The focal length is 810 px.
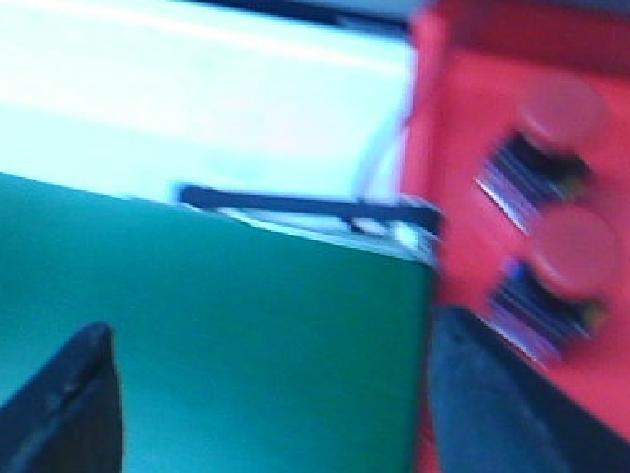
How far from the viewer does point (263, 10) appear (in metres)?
0.47

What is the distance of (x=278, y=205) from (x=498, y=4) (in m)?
0.17

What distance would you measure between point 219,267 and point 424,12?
20.2cm

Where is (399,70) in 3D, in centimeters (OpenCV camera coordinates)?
(4.7, -9.2, 45.0)

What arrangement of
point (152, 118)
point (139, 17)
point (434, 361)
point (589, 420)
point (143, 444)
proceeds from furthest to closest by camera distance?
point (139, 17)
point (152, 118)
point (143, 444)
point (434, 361)
point (589, 420)

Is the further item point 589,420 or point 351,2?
point 351,2

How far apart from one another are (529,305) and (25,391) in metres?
0.28

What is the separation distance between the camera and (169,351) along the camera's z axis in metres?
0.30

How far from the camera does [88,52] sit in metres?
0.44

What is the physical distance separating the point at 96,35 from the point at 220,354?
232mm

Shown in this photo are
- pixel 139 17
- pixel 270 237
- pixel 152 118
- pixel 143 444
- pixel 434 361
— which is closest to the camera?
pixel 434 361

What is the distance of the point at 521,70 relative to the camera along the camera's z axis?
1.477ft

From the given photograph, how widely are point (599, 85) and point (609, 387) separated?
0.544 feet

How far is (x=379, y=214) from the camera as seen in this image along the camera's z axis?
13.06 inches

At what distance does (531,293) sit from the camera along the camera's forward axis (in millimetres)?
346

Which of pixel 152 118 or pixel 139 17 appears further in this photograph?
pixel 139 17

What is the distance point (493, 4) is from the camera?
0.42 meters

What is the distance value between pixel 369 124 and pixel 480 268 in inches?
3.78

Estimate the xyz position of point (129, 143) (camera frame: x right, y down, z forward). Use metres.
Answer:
(-0.097, -0.049, 0.419)

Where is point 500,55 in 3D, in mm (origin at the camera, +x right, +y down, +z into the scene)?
(102, -100, 450)

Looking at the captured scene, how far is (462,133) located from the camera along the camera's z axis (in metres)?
0.43

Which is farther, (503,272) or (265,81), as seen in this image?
(265,81)

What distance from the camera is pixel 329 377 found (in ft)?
0.99
